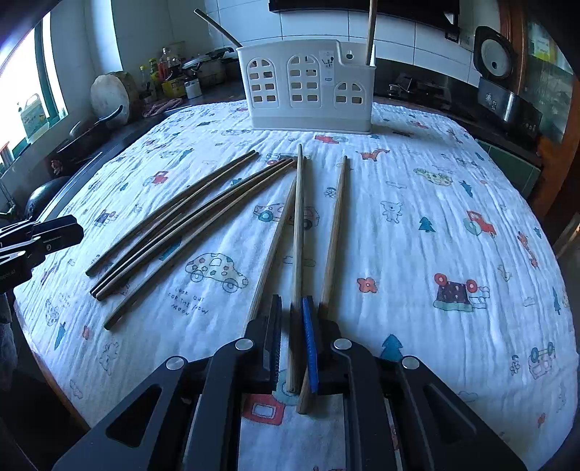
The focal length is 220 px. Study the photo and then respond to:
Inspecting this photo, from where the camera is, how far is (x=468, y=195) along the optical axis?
0.19m

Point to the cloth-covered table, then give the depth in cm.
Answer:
(453,217), 16.6 cm

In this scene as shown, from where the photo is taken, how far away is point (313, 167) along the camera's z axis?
223mm

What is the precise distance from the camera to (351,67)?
0.693 feet

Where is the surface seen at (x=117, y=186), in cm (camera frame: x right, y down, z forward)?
(-26.5, -9.3, 26.0)

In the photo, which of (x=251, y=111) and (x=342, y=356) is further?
(x=251, y=111)

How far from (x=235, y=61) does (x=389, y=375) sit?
1.26 meters

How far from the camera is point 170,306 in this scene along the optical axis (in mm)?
134

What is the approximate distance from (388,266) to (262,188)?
0.430ft

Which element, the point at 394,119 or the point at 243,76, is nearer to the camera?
the point at 243,76

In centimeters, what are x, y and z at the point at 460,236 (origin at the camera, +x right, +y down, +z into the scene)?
(14.8, -0.9, 15.1)

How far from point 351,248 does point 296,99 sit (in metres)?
0.24

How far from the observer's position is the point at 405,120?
1.118 ft

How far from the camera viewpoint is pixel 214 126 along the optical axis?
1.177ft

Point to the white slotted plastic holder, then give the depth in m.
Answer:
(308, 94), 0.255 m

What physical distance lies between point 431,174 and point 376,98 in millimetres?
421

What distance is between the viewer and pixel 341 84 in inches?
9.24

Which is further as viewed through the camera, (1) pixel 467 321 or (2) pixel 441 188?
(2) pixel 441 188

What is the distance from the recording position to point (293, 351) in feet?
0.35
